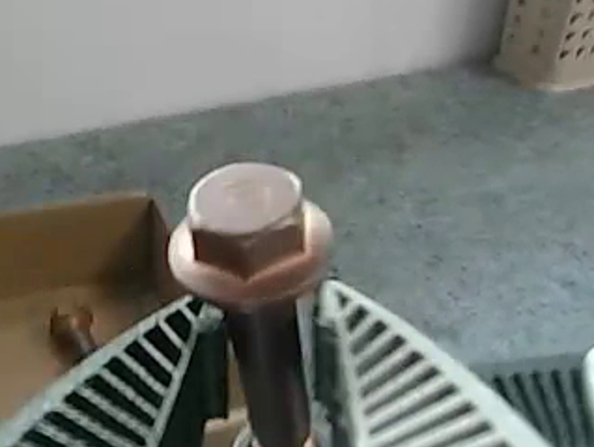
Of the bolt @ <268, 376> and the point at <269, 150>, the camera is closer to the bolt @ <268, 376>.
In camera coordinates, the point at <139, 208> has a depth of four hundred fourteen millimetres.
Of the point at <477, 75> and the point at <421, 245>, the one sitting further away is the point at <477, 75>.
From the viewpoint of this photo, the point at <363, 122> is six hundred eighteen millimetres away.
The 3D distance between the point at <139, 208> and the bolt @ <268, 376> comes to three hundred three millimetres.
